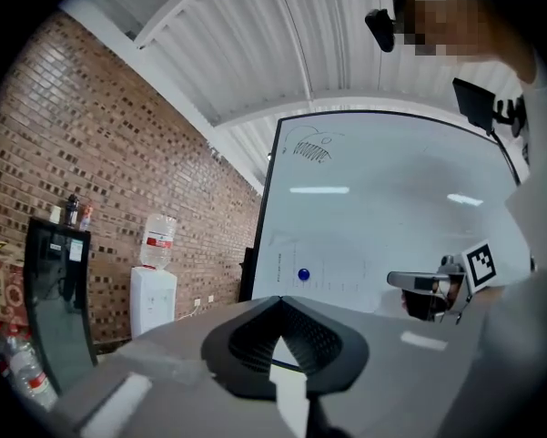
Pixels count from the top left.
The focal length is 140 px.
depth at pixel (172, 160): 115 cm
pixel (313, 101) observed depth: 111 cm
closer: pixel (182, 313) or pixel (216, 157): Pixel (182, 313)
direct distance pixel (216, 157)–pixel (244, 179): 73 cm
distance from camera to pixel (188, 150): 131 cm
depth of pixel (191, 231): 143 cm
camera-to-pixel (244, 179) distance: 237 cm
